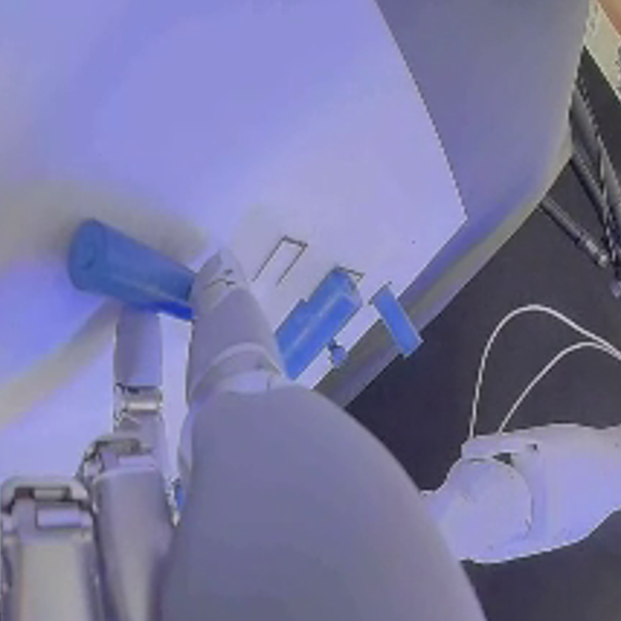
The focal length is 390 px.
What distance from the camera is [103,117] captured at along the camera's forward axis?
7.4 cm

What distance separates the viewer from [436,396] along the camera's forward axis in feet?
2.33

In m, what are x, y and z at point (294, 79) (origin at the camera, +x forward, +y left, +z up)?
(0.109, 0.002, 0.053)

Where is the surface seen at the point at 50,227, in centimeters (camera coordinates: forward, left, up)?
(7.9, 5.9, 1.9)

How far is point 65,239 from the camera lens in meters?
0.09

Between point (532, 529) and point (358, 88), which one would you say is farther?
point (532, 529)

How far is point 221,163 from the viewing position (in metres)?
0.11

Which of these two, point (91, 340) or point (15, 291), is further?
point (91, 340)

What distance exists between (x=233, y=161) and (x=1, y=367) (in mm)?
85

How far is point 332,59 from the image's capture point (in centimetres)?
11.4

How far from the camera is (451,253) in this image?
429 millimetres

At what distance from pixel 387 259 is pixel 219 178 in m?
0.18

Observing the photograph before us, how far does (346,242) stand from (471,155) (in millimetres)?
119

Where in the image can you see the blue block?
[123, 268]

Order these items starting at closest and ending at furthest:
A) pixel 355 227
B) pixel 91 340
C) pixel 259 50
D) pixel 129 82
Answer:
pixel 129 82
pixel 259 50
pixel 91 340
pixel 355 227

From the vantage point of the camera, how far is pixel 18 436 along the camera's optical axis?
0.12m

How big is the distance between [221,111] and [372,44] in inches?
2.24

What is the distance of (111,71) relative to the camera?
69 mm
